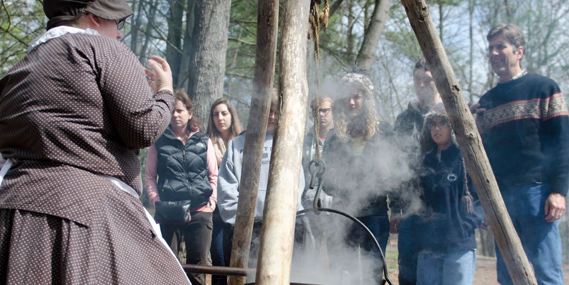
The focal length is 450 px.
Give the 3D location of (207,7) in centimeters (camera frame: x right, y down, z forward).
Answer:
(-95, -166, 549)

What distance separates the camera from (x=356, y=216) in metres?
3.09

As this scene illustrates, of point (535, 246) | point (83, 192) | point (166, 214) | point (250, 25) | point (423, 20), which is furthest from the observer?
point (250, 25)

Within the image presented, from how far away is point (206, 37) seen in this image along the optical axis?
5.48m

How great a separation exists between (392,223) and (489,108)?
1.05m

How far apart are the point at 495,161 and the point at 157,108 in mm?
2427

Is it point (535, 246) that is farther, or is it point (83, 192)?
point (535, 246)

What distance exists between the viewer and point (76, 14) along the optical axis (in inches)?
60.3

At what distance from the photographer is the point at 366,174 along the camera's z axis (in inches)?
126

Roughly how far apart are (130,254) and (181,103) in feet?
8.39

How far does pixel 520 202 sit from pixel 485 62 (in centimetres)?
1321

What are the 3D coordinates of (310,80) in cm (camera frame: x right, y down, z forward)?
(24, -57, 417)

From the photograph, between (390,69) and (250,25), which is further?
(390,69)

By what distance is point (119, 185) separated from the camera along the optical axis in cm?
142

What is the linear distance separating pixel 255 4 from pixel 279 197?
23.7 feet

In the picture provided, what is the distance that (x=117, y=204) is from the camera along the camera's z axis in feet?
4.53

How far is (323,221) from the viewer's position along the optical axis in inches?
123

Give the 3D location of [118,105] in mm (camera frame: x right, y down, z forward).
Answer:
(-520, -116, 1387)

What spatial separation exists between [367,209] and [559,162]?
1208 mm

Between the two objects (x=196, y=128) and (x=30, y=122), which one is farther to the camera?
(x=196, y=128)

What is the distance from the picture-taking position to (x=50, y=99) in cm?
135

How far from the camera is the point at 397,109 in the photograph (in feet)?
44.1

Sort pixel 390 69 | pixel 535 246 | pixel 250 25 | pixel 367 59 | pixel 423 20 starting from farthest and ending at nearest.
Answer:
pixel 390 69, pixel 250 25, pixel 367 59, pixel 535 246, pixel 423 20
